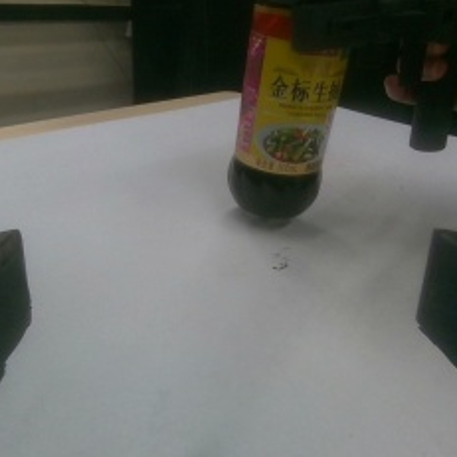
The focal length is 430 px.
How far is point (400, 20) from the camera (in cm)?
21.7
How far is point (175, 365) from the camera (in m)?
0.201
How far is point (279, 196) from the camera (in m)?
0.293
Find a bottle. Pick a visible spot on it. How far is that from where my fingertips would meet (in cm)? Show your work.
Where the fingertips would meet: pixel (216, 248), depth ≈ 11.4 cm
Bottle: pixel (291, 80), depth ≈ 25.1 cm
Ahead = object depth − fingertip depth = 25.1 − 11.4 = 13.7 cm
Right of the fingertips ≈ 5.6 cm
Down from the fingertips ≈ -9.0 cm
Total distance = √(ahead² + right² + down²) = √(13.7² + 5.6² + (-9.0)²) = 17.3 cm
